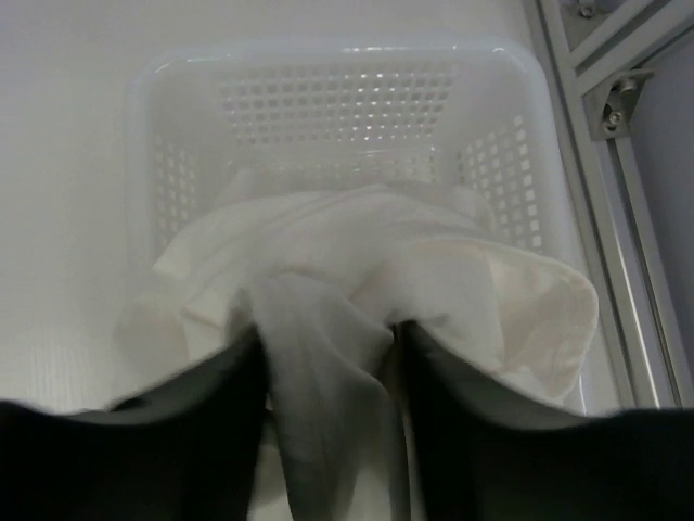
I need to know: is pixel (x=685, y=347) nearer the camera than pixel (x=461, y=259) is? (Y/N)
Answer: N
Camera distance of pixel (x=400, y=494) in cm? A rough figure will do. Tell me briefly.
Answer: Maybe 12 cm.
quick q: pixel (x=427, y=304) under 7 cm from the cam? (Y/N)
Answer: N
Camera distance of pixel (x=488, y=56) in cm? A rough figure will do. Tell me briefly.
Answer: Depth: 28 cm.
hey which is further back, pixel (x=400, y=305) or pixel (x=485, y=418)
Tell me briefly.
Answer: That would be pixel (x=400, y=305).
